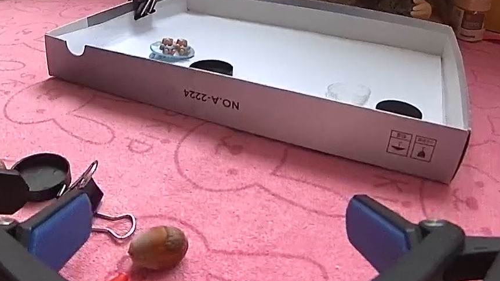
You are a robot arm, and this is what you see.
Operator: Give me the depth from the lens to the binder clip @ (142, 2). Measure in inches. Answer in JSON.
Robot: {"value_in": 16.4}
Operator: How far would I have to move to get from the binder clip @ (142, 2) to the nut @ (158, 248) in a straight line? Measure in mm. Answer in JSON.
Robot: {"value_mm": 302}
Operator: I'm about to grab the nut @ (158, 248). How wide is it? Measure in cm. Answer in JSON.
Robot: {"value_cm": 2.3}
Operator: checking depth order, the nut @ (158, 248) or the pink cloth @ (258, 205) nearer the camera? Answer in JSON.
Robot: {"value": "nut"}
